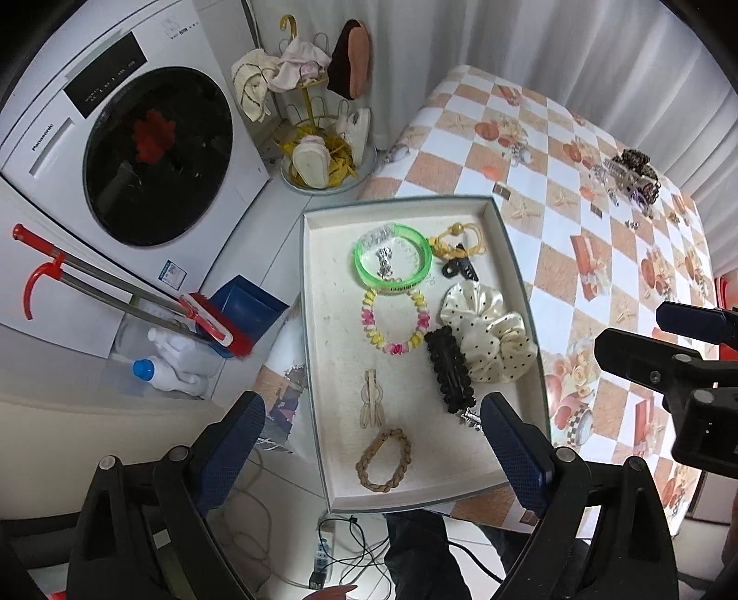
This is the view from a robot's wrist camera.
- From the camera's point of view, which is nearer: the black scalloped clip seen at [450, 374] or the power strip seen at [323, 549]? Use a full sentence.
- Of the black scalloped clip seen at [450, 374] and the power strip seen at [323, 549], the camera is closer to the black scalloped clip.
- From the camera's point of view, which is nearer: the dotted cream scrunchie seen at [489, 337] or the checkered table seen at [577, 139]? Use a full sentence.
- Of the dotted cream scrunchie seen at [489, 337] and the checkered table seen at [577, 139], the camera is closer to the dotted cream scrunchie.
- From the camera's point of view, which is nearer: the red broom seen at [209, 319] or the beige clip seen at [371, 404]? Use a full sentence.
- Of the red broom seen at [209, 319] and the beige clip seen at [371, 404], the camera is closer to the beige clip.
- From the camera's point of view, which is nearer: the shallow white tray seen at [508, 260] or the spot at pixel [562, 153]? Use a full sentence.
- Of the shallow white tray seen at [508, 260] and the spot at pixel [562, 153], the camera is closer to the shallow white tray seen at [508, 260].
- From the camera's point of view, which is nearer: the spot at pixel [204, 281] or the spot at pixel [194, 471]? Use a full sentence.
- Of the spot at pixel [204, 281] and the spot at pixel [194, 471], the camera is closer to the spot at pixel [194, 471].
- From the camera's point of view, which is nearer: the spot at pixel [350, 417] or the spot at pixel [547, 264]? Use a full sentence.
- Of the spot at pixel [350, 417] and the spot at pixel [547, 264], the camera is closer to the spot at pixel [350, 417].
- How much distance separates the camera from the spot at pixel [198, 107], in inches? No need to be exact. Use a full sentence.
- The camera depth at the spot at pixel [198, 107] is 20 in.
